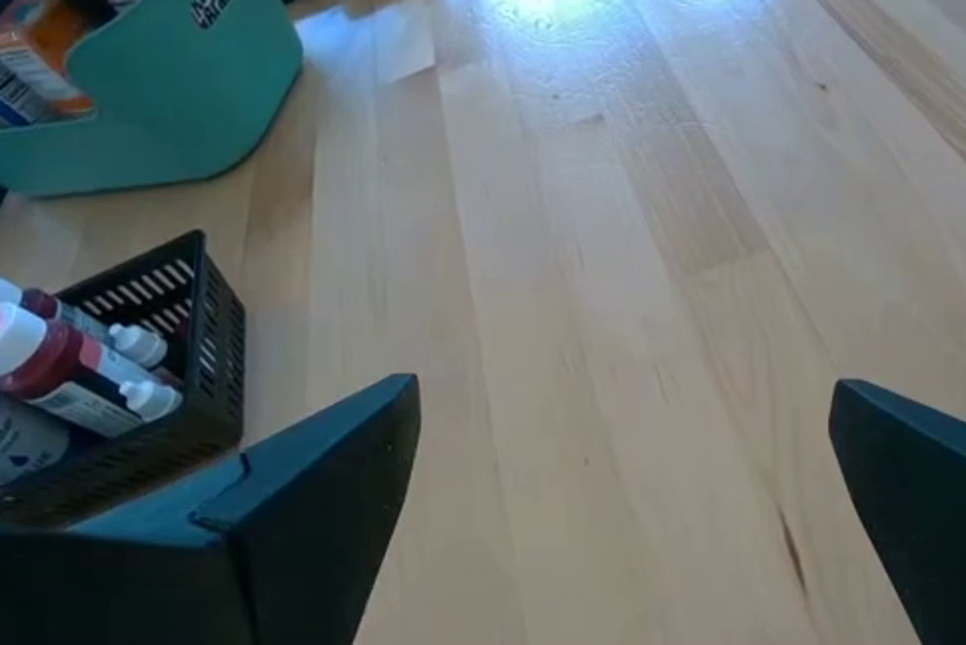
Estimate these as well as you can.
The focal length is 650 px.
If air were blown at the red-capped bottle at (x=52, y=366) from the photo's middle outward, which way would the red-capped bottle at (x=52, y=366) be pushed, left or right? Left.
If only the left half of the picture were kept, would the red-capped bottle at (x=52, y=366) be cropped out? No.
